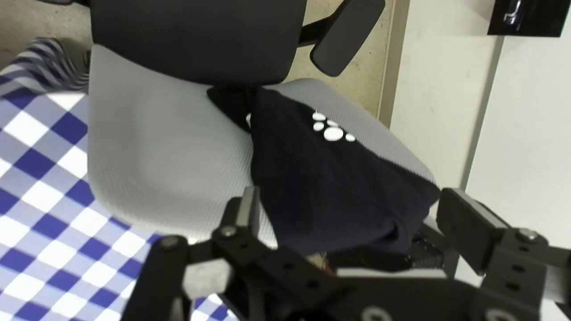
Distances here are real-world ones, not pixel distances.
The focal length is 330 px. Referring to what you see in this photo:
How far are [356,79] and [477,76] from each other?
25.20 inches

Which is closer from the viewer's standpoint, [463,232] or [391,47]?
[463,232]

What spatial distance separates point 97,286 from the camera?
646 mm

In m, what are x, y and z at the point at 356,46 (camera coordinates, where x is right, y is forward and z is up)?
(0.180, 0.839, 0.296)

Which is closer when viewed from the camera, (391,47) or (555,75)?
(555,75)

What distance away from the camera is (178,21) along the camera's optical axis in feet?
2.544

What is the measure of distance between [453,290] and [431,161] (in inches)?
67.32

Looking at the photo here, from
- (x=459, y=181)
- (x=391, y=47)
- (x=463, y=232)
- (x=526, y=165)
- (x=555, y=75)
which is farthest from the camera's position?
(x=391, y=47)

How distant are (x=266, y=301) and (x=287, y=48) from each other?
88.6 cm

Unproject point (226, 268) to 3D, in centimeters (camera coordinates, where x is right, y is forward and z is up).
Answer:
(-2.0, 11.2, -3.6)

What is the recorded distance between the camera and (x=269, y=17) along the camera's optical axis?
86.1cm

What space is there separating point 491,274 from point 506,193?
4.676 ft

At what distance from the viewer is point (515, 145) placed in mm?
1196

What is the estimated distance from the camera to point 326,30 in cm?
79.9

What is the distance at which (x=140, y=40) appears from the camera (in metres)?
0.753

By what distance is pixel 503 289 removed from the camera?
8.3 centimetres

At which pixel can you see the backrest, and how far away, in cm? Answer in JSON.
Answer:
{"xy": [199, 39], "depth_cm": 80.2}

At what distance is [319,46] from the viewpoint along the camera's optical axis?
0.793 meters
